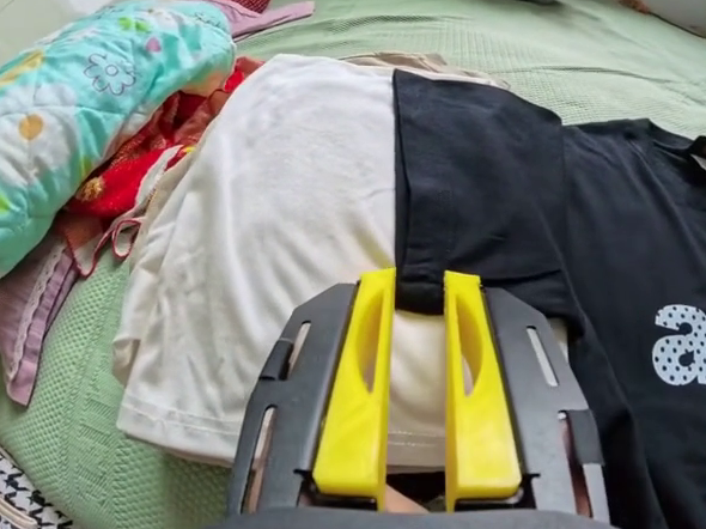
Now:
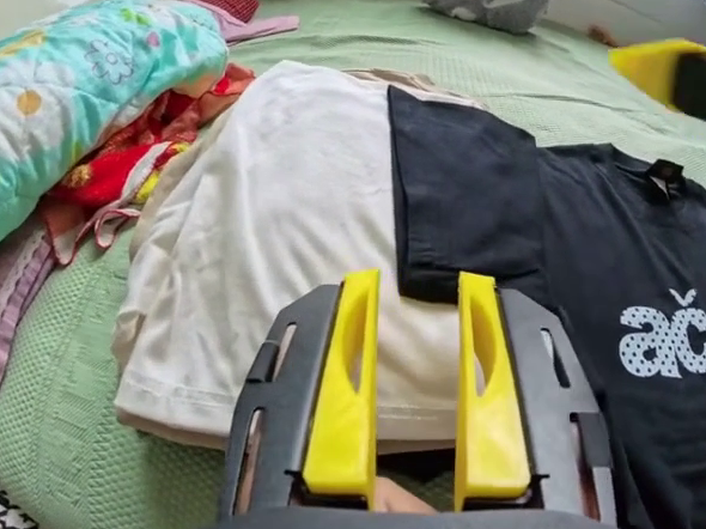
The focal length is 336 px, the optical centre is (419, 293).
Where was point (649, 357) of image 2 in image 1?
[685, 362]
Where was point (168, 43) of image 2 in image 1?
[170, 47]
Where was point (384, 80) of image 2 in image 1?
[390, 65]
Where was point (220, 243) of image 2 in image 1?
[204, 264]
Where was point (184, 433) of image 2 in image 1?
[183, 453]
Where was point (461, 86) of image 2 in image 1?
[482, 63]
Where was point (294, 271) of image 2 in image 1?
[278, 291]
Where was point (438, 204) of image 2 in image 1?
[446, 197]
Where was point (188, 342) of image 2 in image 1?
[179, 367]
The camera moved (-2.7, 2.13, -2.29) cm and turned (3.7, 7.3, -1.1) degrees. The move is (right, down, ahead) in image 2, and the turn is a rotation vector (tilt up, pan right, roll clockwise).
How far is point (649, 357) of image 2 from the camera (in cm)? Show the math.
In image 1: (685, 362)
Lens distortion: too large to triangulate
Depth ≈ 31.5 cm
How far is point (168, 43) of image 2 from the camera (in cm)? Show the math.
In image 1: (170, 47)
Lens distortion: too large to triangulate
Depth ≈ 31.9 cm
